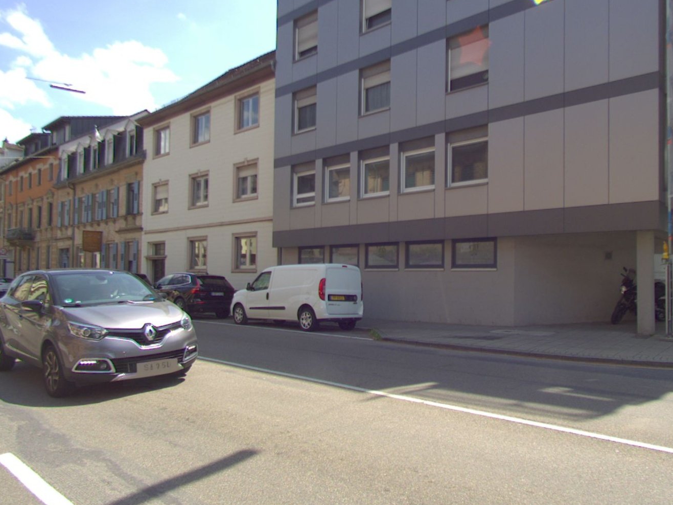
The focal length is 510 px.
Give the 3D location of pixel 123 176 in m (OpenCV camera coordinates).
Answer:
(-12.66, -4.43, 31.59)

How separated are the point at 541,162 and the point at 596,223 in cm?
208

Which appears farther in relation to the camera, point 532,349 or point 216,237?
point 216,237

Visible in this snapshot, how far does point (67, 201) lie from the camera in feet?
126

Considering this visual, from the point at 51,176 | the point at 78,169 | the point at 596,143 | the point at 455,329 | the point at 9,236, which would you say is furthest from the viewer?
the point at 9,236

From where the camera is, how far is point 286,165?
65.6 feet

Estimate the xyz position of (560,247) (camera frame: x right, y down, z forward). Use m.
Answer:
(6.19, -0.14, 13.66)

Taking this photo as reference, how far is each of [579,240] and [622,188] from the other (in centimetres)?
275

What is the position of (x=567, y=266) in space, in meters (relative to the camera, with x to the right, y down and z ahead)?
(6.40, 0.36, 13.66)

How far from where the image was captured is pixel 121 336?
648 centimetres

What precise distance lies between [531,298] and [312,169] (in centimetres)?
930

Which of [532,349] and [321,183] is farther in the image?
[321,183]

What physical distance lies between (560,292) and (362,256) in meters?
6.62

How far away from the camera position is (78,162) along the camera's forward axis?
121 ft

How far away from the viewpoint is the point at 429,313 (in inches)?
608

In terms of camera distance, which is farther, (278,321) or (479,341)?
(278,321)

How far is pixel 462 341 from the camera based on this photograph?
10748 millimetres

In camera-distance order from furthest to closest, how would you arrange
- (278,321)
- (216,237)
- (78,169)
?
1. (78,169)
2. (216,237)
3. (278,321)

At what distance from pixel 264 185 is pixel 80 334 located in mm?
15643

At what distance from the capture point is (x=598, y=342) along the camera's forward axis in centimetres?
1034

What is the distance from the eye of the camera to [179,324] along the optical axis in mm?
7314

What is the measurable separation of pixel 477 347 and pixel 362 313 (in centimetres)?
503

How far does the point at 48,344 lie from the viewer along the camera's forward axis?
6.94 meters
